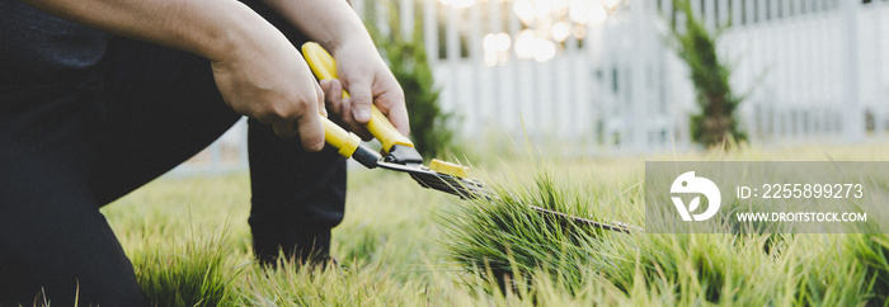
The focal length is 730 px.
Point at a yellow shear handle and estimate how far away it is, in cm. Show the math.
Position in the image: (376, 116)
Endpoints: (302, 45), (409, 146)
Size in the image = √((409 - 302)² + (146 - 45)²) = 147 px
Real size ≈ 16.4 cm
Distance from the camera = focal length × real size / size in the image = 730 × 16.4 / 147 = 81.4 cm
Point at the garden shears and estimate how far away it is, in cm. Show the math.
Position in the image: (407, 151)
Endpoints: (302, 55), (628, 232)
Size in the image = √((628 - 302)² + (232 - 55)²) = 371 px
Real size ≈ 37.8 cm
Distance from the camera = focal length × real size / size in the image = 730 × 37.8 / 371 = 74.4 cm
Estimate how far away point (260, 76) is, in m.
0.652
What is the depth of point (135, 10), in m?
0.602
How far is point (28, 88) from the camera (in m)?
0.713
